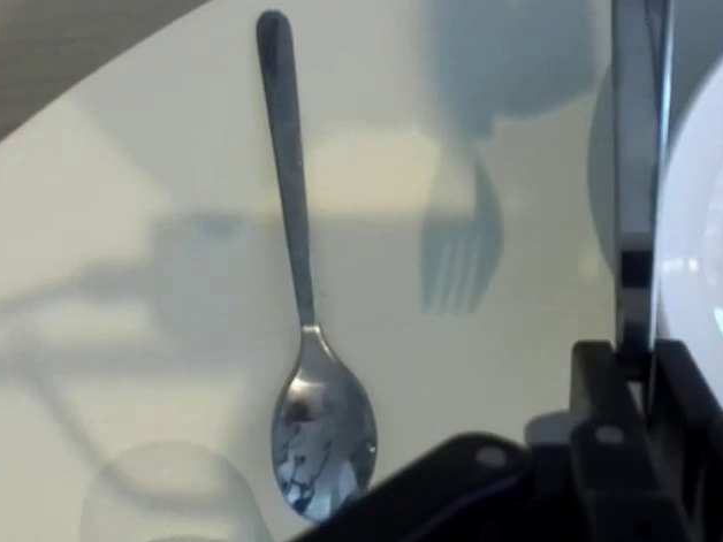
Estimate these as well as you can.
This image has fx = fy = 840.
Given the point at (396, 390) and the point at (617, 460), return the one closer to the camera.
the point at (617, 460)
From the camera, how far is the silver spoon @ (324, 430), in centimeters? Round it. Don't use digits.
thirty-two centimetres
What depth does the camera see the point at (515, 54) at, in centimeters? Round it. Don't use digits.
thirty-one centimetres
Which has the larger depth value, the point at (364, 145) or the point at (30, 76)?
the point at (30, 76)
So how far away from us is the point at (150, 452) in this picture, in centimeters? Round it. Don't use digits.
thirty-four centimetres
the depth at the point at (161, 315), in centimeters? Round it. Don't use digits.
thirty-four centimetres
